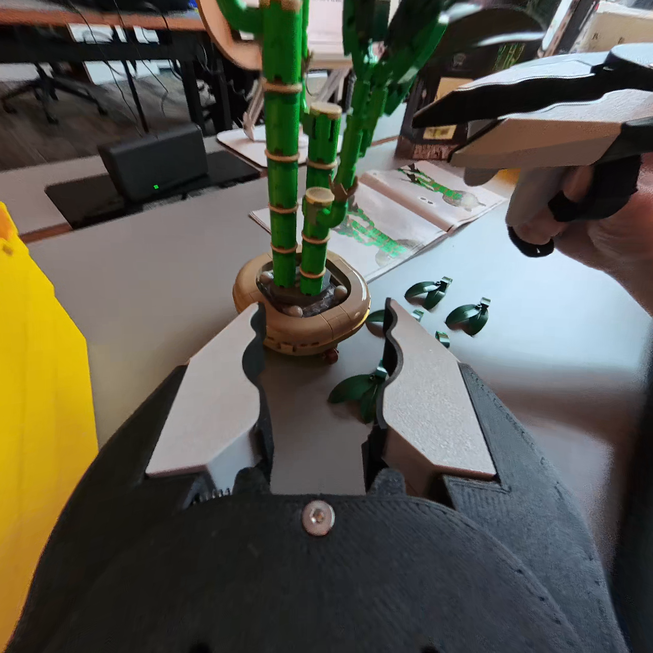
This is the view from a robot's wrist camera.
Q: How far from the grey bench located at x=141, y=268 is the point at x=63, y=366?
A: 14.2 cm
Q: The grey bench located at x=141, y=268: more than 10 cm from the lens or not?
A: yep
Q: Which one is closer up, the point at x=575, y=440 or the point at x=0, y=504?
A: the point at x=0, y=504
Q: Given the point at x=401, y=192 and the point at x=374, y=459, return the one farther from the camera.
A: the point at x=401, y=192
